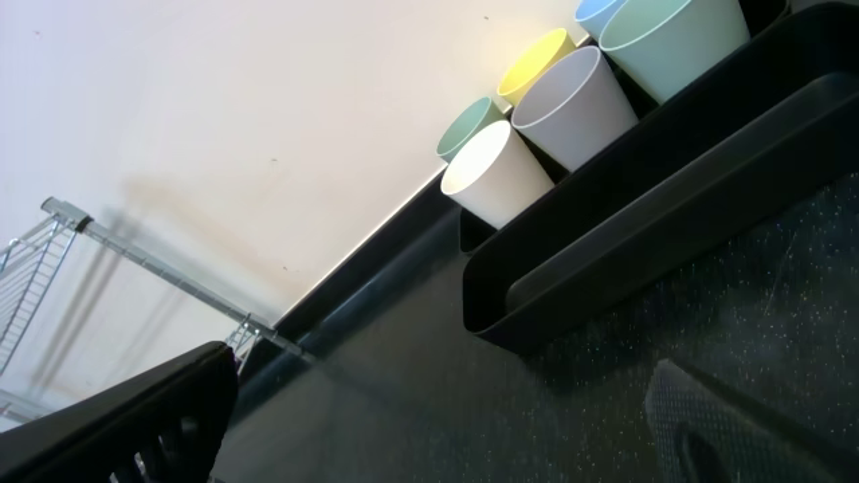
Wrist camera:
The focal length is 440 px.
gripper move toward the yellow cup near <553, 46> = right 3.8 inches / up 2.3 inches / forward 14.4 inches
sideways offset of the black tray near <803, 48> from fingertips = right 7.8 inches
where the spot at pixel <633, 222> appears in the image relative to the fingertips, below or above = above
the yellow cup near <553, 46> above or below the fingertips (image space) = above
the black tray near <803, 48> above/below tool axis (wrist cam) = up 2.5 inches
